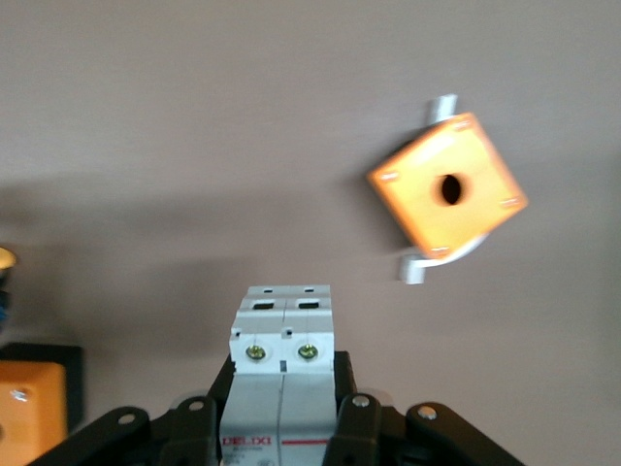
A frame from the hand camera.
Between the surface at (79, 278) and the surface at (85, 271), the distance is 1cm.
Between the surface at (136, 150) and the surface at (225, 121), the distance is 8cm.
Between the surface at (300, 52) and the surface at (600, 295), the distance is 34cm.
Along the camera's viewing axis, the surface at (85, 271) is 32cm out.
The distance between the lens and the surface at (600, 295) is 33cm.
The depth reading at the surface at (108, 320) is 33cm.
